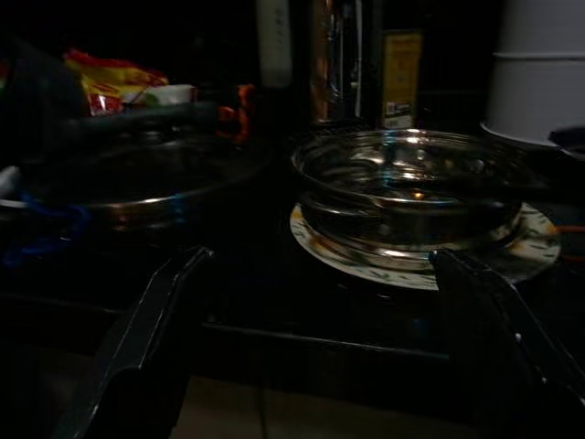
Please estimate how far the spot at (145, 112) lies from the patterned plate near (401, 275). Report lengths in cm. A rough figure will do. 39
Let me know the depth of the spot at (445, 297). Report lengths in cm. A rough figure will do. 10
Depth of the patterned plate near (401, 275) from the viewer in cm? A rough figure will do. 22
Is it the case that the spot at (162, 90) is closer to the camera than the spot at (142, 162)? Answer yes or no. No.
